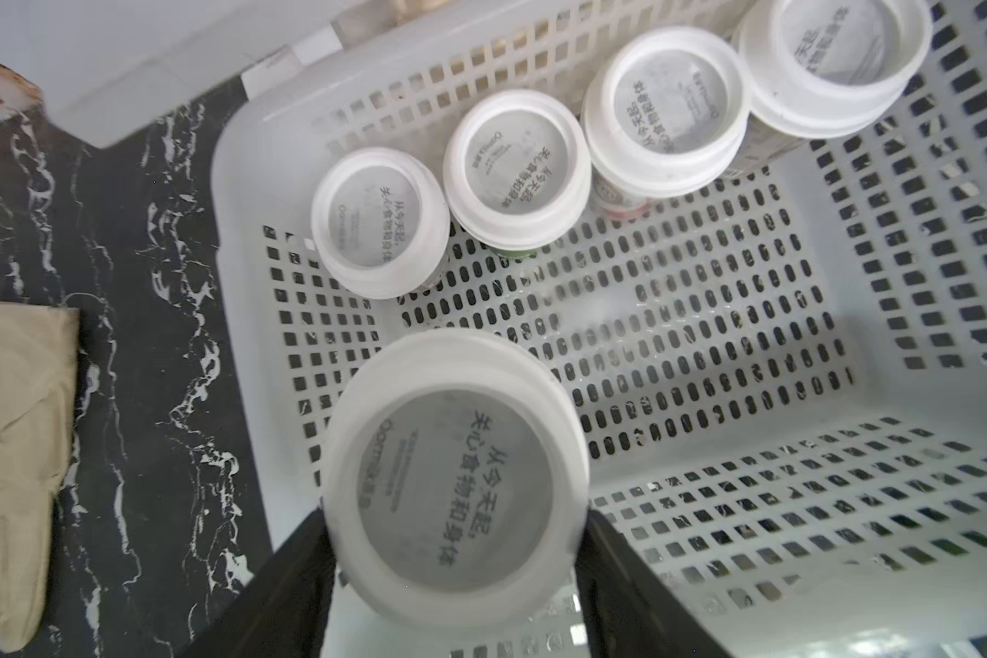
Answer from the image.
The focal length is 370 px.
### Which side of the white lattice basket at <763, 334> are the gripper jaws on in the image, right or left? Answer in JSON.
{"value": "left"}

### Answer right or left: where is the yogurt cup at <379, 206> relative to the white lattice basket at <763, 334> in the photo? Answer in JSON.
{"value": "left"}

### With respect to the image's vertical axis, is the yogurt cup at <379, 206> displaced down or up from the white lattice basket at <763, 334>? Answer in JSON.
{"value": "up"}

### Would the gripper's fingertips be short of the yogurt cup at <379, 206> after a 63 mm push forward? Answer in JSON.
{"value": true}

